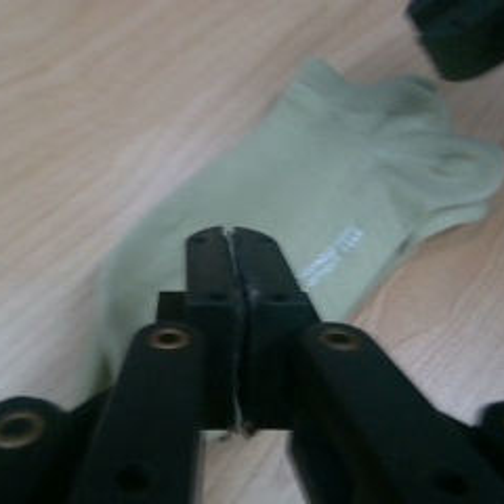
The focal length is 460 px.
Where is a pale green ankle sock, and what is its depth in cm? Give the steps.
Pixel: (328, 200)
Edges: (213, 165), (352, 310)
Span in pixels = √((352 − 213)² + (310 − 165)²) = 201 px
Physical span ≈ 8.1 cm
Depth = focal length × physical span / span in pixels = 460 × 8.1 / 201 = 18.5 cm
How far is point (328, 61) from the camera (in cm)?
23.3
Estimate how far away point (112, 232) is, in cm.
18.1
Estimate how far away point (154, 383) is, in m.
0.065
